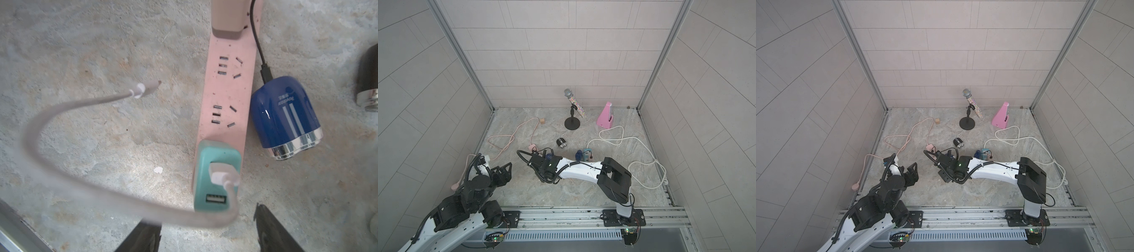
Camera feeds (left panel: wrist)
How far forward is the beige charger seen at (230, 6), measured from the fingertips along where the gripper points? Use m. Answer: 0.080 m
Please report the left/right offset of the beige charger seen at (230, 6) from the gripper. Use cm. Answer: 1.6 cm right
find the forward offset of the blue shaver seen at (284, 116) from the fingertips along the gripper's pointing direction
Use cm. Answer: 6.3 cm
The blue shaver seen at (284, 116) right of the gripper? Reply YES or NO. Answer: YES
